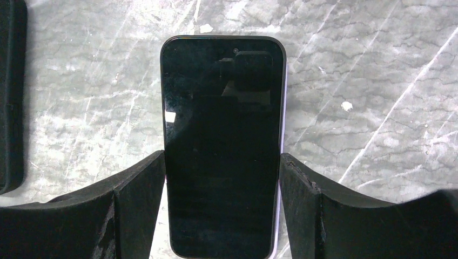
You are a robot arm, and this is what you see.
### Advance the TCP 0.02 meters along its approach direction: would it remain short of the case at pixel 11,97? Return JSON.
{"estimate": true}

### Does the end effector need a leftward or rightward shift to align with the case at pixel 11,97? Return JSON.
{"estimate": "left"}

